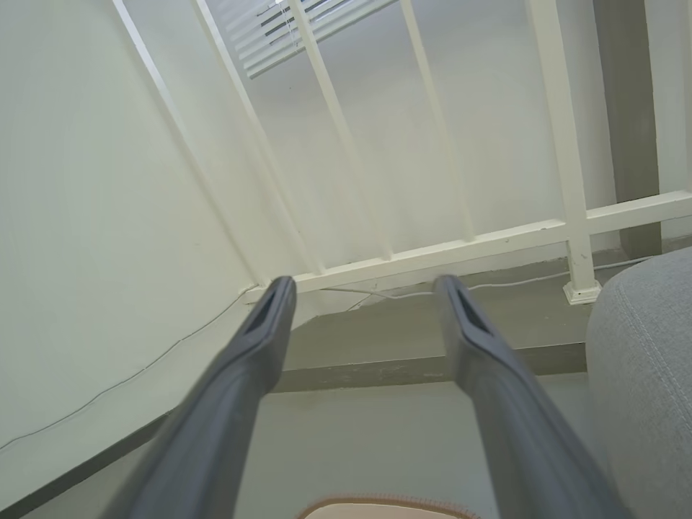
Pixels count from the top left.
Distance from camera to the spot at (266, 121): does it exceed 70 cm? yes
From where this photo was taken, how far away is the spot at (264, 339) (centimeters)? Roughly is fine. 8 cm
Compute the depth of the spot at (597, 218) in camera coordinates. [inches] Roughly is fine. 26 in
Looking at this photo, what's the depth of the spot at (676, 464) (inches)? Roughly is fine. 9 in
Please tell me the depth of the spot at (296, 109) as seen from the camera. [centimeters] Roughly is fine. 100 cm
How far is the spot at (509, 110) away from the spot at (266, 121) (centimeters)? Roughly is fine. 67 cm
